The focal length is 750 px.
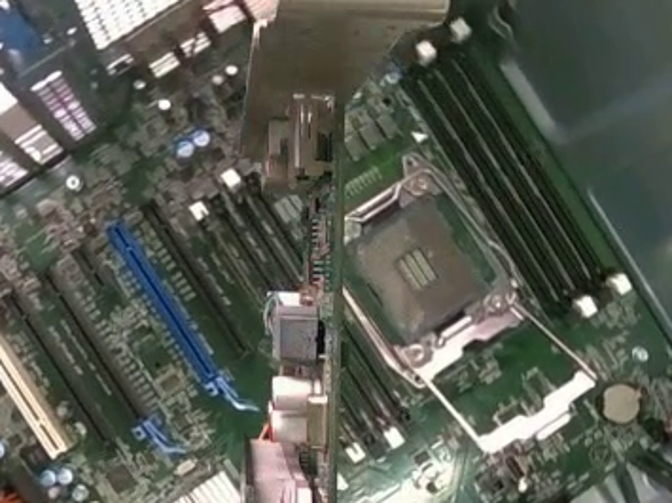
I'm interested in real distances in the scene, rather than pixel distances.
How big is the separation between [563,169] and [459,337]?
10.2cm

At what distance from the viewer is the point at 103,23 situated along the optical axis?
12.40 inches

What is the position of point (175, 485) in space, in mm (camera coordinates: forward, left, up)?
(356, 80, -116)

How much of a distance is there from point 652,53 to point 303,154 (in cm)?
20.4

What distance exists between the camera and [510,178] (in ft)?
1.286

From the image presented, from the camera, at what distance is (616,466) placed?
15.40 inches

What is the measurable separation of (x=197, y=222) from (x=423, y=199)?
113 millimetres

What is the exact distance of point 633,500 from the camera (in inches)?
15.80

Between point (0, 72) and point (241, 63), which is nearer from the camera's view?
point (0, 72)

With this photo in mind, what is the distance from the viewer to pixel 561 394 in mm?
340

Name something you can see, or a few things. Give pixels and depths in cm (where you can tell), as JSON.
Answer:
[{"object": "dark rectangular gpu", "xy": [307, 233]}, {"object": "green motherboard", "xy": [211, 254], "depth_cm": 37.0}, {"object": "bare silver metal end bracket", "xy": [349, 6], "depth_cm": 11.1}]

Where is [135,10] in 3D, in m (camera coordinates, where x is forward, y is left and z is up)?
(0.323, 0.086, 0.103)

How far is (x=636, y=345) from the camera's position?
1.302 feet

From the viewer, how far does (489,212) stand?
39.0 centimetres

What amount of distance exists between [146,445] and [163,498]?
28 millimetres

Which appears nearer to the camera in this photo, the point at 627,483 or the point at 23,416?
the point at 23,416

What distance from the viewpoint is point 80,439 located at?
351 millimetres

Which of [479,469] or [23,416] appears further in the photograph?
[479,469]
